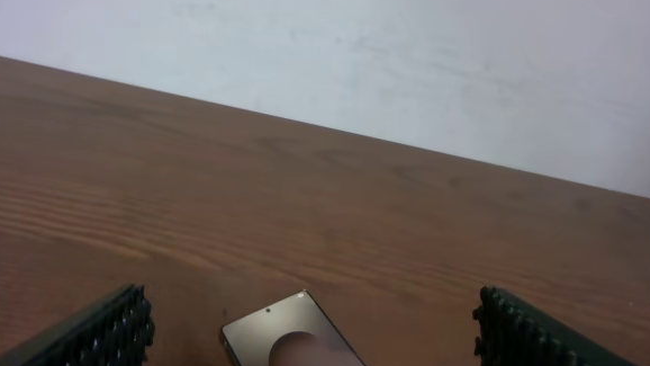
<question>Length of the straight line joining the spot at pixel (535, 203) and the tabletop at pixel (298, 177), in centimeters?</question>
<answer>roughly 38.6 cm</answer>
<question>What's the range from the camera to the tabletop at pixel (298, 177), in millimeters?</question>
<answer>roughly 467 mm</answer>
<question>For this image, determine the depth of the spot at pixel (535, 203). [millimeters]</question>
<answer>roughly 577 mm</answer>
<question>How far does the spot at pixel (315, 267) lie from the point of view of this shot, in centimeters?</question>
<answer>roughly 34.2 cm</answer>
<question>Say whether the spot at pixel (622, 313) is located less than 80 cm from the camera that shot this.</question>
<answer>yes</answer>
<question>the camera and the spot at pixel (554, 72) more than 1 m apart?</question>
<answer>no</answer>
